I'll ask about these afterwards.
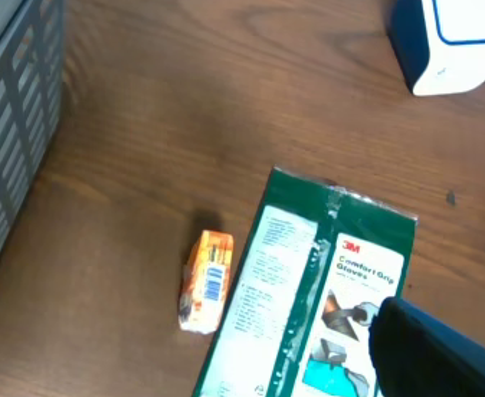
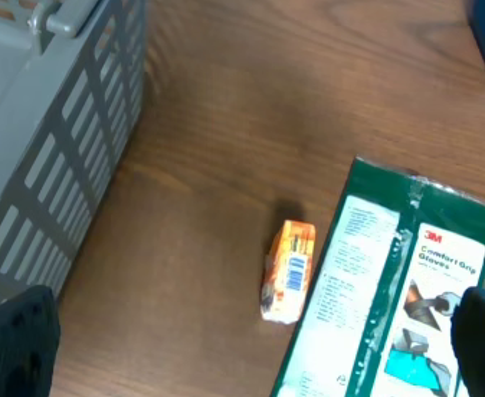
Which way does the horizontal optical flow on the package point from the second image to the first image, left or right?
Left.
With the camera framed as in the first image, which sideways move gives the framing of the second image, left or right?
Left.
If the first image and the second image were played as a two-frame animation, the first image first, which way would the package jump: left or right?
Right.
